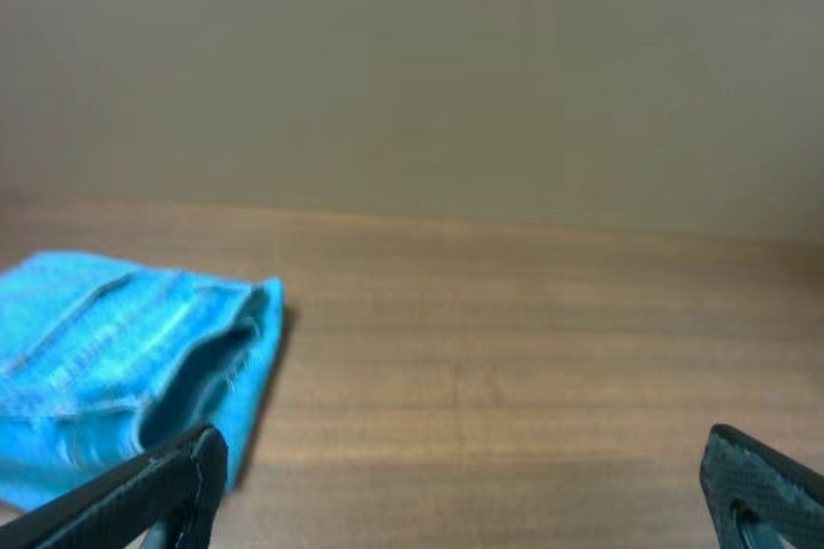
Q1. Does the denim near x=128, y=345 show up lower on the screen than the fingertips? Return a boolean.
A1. False

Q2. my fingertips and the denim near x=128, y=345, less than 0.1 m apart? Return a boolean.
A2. False

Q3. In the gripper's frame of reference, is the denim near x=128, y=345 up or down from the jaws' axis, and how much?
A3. Down: 0.124 m

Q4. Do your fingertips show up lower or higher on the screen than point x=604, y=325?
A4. Lower

